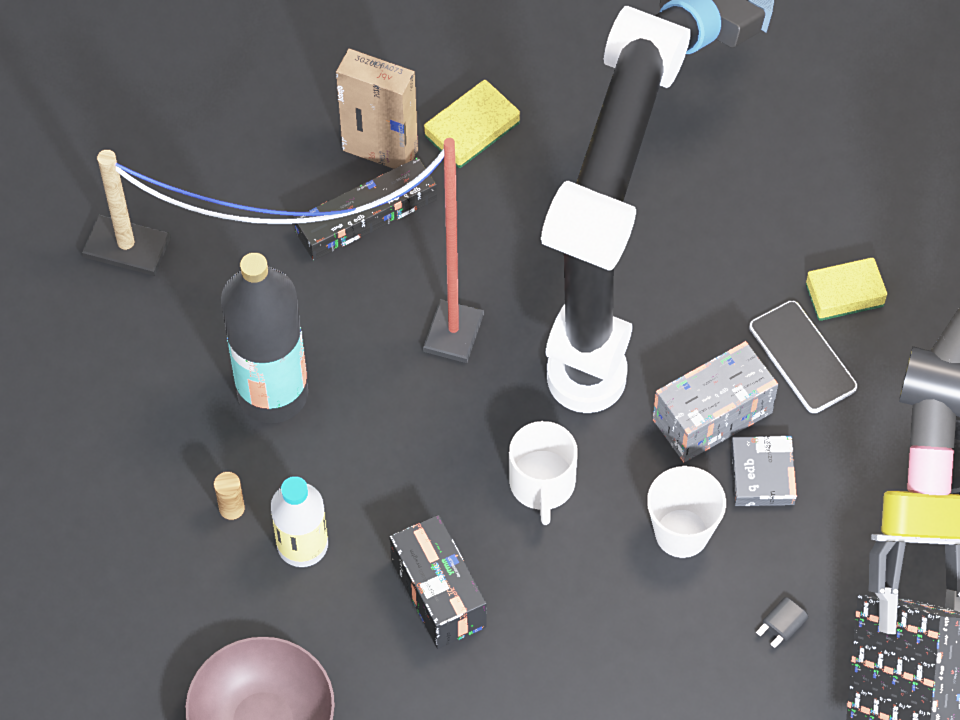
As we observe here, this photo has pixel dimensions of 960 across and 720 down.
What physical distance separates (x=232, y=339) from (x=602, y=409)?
47.6cm

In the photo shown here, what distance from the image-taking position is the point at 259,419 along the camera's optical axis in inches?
130.42

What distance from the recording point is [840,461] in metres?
3.289

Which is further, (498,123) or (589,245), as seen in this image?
(498,123)

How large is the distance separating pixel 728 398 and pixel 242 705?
2.245ft

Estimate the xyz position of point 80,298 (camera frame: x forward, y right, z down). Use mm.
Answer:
(3401, -504, -78)

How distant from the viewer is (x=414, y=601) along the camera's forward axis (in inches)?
125.49

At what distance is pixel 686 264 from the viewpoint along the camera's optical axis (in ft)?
11.228

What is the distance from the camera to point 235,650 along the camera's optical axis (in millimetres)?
3130

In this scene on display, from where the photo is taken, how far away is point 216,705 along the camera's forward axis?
3.128 m

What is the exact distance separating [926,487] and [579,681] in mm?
511

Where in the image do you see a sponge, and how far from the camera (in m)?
(473, 122), 3.493 m

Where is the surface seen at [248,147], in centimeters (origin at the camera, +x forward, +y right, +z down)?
(350.8, -30.1, -27.6)

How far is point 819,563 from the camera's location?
3.225 m

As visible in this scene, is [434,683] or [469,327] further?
[469,327]

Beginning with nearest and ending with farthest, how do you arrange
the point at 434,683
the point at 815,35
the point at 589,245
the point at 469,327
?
the point at 589,245 → the point at 434,683 → the point at 469,327 → the point at 815,35

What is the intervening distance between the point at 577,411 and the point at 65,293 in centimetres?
66.5

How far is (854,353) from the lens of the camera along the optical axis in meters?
3.361
